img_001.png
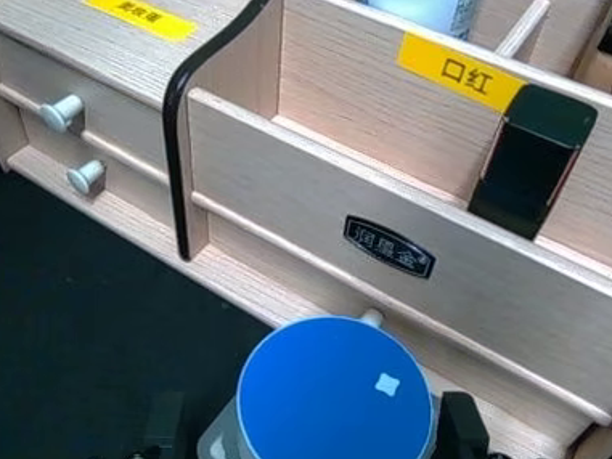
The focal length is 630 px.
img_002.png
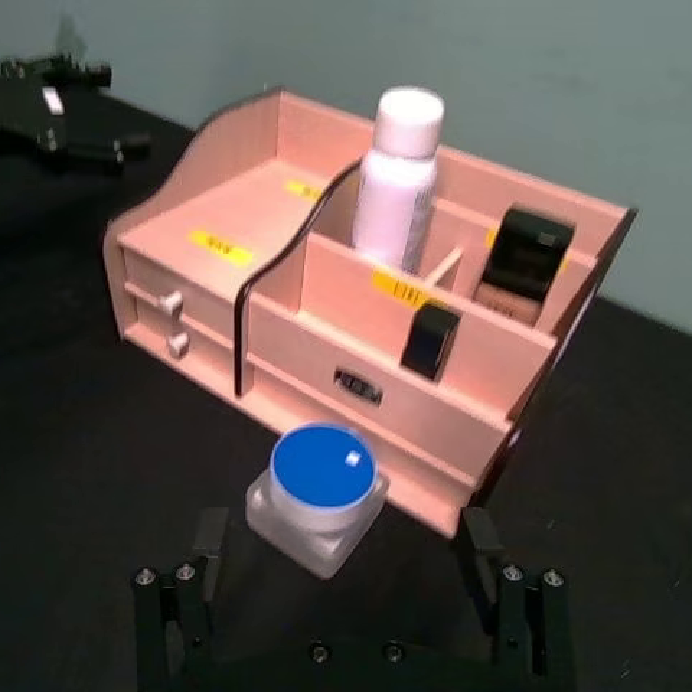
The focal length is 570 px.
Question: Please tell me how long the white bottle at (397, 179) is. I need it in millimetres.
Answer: approx. 98 millimeters

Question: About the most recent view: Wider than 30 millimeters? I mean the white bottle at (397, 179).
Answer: yes

